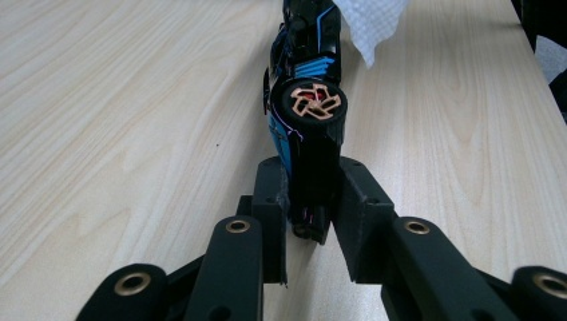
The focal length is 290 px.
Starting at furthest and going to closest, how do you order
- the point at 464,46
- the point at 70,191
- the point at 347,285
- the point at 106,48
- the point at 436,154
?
the point at 464,46
the point at 106,48
the point at 436,154
the point at 70,191
the point at 347,285

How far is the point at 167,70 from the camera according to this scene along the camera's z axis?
0.20 metres

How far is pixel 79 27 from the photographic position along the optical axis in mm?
233

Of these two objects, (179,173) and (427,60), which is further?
(427,60)

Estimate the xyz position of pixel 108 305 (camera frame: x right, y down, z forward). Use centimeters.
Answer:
(-3.0, 2.5, 5.0)

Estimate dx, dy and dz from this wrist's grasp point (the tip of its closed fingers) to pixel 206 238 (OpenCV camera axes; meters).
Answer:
(-0.045, 0.029, 0.020)

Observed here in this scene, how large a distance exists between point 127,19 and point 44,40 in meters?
0.06

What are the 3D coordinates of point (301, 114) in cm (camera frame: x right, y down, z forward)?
(0.5, -1.2, 7.7)

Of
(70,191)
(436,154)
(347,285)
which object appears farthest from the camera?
(436,154)

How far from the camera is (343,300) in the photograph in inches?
4.70

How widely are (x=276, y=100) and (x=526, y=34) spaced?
30.3cm

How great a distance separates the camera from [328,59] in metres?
0.09

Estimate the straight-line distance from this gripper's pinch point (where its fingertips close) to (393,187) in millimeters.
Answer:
64

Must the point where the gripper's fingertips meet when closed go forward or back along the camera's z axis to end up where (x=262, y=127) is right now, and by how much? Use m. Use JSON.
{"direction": "forward", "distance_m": 0.062}

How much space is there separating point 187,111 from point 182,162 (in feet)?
0.13

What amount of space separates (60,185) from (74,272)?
49 millimetres

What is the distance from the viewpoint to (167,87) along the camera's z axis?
193 mm

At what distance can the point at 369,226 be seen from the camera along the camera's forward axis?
0.235 feet

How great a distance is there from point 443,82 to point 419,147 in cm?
7.3

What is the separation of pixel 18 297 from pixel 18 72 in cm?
15.8

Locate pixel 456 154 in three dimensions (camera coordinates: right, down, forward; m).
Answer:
(0.103, -0.003, 0.169)

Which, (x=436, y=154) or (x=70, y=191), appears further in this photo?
(x=436, y=154)

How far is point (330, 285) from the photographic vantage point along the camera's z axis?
4.83 inches

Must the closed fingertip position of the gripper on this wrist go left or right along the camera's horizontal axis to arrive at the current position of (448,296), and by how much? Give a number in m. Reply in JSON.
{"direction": "right", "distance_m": 0.017}

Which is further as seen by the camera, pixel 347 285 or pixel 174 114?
pixel 174 114

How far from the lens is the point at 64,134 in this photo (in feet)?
0.54

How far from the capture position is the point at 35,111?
0.575ft
